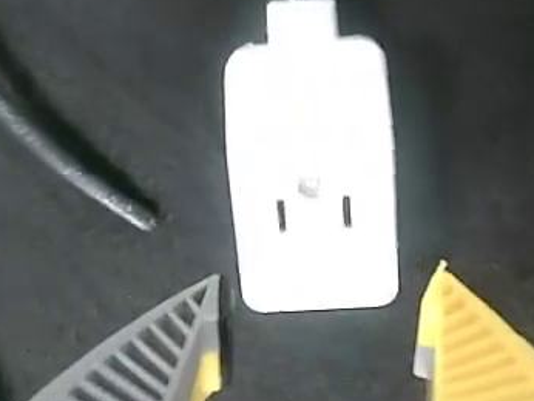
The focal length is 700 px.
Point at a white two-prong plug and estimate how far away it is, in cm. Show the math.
Location: (307, 114)
Endpoints: (226, 159), (393, 149)
Size in pixels = √((393 - 226)² + (159 - 149)²) = 167 px
True size ≈ 3.0 cm
Distance from the camera = focal length × true size / size in pixels = 700 × 3.0 / 167 = 12.6 cm
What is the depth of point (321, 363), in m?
0.17
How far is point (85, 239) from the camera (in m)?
0.17
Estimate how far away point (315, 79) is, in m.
0.12
